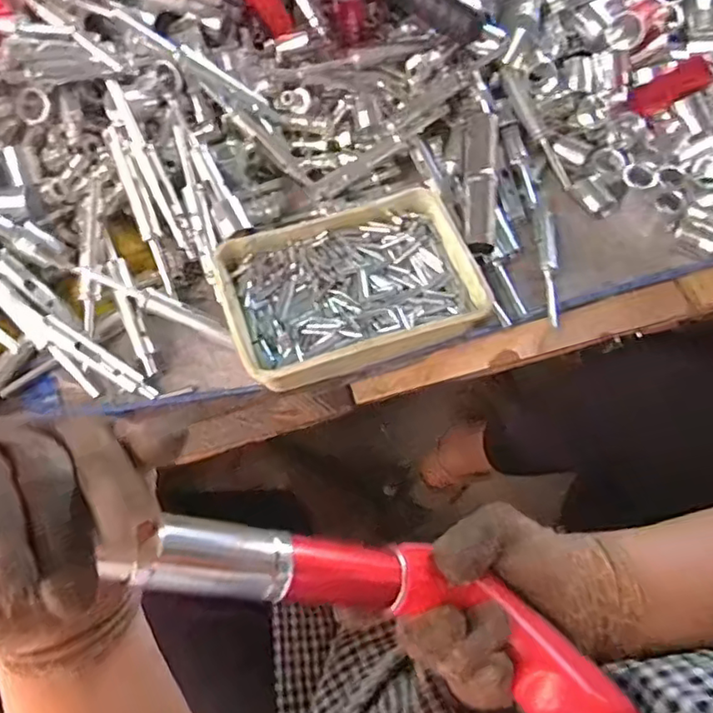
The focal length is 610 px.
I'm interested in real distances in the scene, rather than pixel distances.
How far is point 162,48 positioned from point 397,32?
0.231 metres

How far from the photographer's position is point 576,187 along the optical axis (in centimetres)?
55.6

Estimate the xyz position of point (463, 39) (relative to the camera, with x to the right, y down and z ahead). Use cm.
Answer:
(9.9, -29.5, 56.4)

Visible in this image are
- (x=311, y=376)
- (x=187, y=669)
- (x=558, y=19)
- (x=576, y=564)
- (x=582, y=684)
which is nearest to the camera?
(x=582, y=684)

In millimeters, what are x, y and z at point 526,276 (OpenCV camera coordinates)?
(146, -69, 526)

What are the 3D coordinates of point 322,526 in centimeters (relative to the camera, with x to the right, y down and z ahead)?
(-5.2, 25.8, 93.1)

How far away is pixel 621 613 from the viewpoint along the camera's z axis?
1.084 feet

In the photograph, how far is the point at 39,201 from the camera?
0.509m

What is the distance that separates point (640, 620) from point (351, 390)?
0.249 metres

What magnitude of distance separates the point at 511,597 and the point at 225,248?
1.121ft

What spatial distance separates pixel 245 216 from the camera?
20.44 inches

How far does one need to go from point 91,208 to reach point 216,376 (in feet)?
0.567

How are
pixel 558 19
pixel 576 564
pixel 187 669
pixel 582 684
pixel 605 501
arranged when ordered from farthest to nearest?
pixel 605 501 → pixel 187 669 → pixel 558 19 → pixel 576 564 → pixel 582 684

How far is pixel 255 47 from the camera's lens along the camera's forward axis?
0.590m

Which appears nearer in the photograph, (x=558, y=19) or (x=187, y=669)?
(x=558, y=19)

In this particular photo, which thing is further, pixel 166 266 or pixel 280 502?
pixel 280 502

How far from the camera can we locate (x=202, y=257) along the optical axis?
520mm

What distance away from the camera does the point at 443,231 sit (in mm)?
518

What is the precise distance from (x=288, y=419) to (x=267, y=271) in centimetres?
12.5

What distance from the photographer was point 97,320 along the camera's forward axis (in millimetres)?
502

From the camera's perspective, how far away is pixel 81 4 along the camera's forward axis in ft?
1.683

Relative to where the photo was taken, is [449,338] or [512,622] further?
[449,338]

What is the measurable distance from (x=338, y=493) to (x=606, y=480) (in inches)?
15.65
